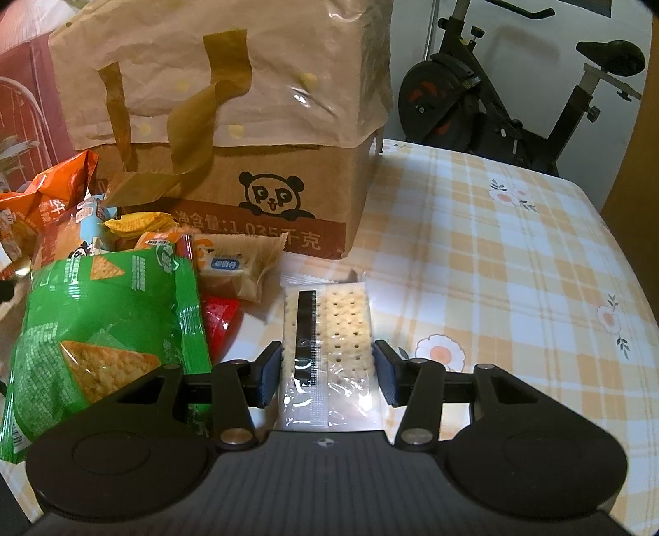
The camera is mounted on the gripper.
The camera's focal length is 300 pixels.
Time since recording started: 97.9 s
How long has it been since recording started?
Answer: 97.9 s
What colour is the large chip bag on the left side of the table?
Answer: The large chip bag is green.
What's the distance from my viewpoint to the tan cake packet at (239, 268)?
Answer: Approximately 0.176 m.
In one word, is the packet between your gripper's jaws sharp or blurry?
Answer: Sharp
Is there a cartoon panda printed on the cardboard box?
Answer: Yes, there is.
